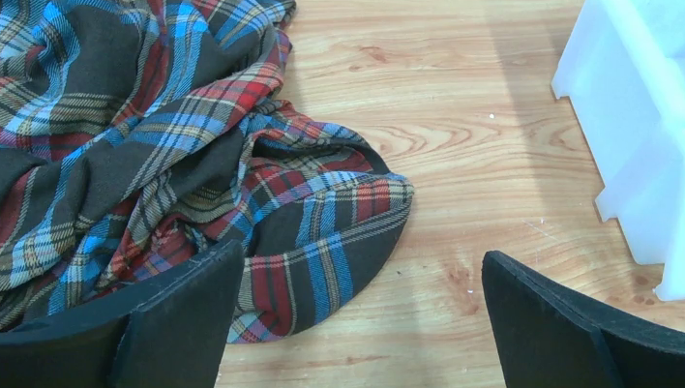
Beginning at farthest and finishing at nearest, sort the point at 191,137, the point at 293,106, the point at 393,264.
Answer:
the point at 293,106
the point at 393,264
the point at 191,137

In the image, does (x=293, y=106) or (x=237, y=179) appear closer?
(x=237, y=179)

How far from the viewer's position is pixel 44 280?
0.601 feet

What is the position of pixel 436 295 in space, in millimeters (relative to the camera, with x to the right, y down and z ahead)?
(49, 52, 211)

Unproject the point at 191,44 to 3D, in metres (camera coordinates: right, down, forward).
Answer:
(-0.082, -0.081, 0.231)

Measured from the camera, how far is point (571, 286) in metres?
0.205

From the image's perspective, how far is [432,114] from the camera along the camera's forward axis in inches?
10.72

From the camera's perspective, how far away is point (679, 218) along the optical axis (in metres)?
0.157

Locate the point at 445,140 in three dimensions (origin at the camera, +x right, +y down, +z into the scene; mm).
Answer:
(65, -33, 261)

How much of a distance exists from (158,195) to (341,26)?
0.207 m

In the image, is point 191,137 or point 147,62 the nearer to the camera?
point 191,137

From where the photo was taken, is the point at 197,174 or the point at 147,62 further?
the point at 147,62

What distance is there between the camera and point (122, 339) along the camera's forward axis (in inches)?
3.10

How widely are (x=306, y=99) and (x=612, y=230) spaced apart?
0.205 meters

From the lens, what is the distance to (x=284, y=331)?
0.203 metres

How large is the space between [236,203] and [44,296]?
0.293 ft

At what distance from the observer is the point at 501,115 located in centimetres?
26.6

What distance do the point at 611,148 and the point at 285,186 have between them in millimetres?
176

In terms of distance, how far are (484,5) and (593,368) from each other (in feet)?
1.031

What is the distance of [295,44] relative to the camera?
0.321 metres

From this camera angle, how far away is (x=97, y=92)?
0.702 ft

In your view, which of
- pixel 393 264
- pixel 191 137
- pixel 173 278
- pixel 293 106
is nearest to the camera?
pixel 173 278
